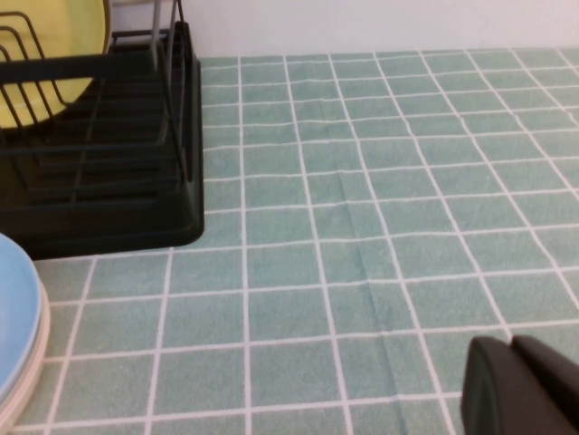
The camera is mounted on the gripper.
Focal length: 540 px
- point <178, 61> depth: 509mm
- est. distance point <569, 222> to point <403, 184>: 122mm
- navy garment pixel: No navy garment in view
- green tiled table pixel: <362, 181>
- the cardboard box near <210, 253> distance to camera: Not in view
